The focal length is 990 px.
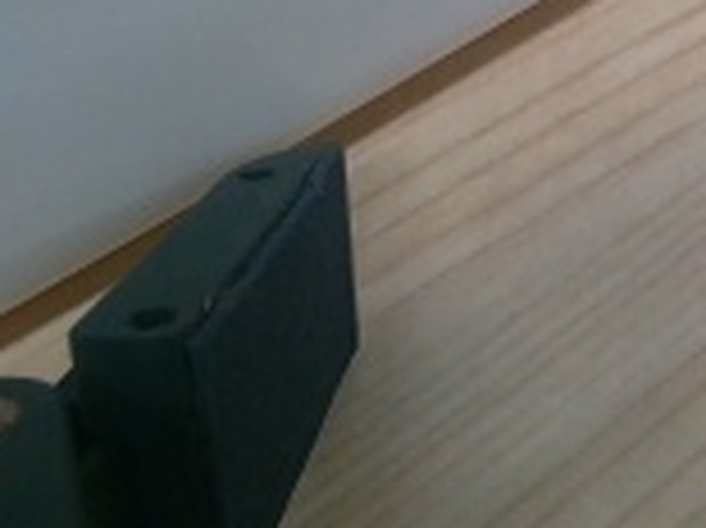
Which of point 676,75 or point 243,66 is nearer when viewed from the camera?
point 243,66

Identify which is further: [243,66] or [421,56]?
[421,56]

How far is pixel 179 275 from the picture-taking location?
0.239 ft

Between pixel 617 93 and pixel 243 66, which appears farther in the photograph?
pixel 617 93

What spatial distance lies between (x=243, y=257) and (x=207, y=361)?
0.011 meters

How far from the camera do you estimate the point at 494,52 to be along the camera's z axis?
12.3 centimetres

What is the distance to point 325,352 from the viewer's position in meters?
0.090

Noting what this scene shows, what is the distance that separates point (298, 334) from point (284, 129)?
0.083 ft

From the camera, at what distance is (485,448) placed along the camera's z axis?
103mm

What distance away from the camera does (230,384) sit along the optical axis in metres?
0.069

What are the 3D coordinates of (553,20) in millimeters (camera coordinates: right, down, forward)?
(25, -31, 123)

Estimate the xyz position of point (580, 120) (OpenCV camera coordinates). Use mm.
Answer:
(27, -17, 116)

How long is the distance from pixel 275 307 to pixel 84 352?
0.015m

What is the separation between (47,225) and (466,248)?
0.043 meters

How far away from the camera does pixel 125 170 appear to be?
0.099m

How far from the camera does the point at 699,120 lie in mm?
113

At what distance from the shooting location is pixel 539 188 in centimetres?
11.4

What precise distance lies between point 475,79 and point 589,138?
0.017m

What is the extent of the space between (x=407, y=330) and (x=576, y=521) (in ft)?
0.089

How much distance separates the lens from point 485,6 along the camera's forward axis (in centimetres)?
11.1

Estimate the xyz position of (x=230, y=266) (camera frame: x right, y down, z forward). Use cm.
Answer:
(-0.8, 0.0, 7.3)
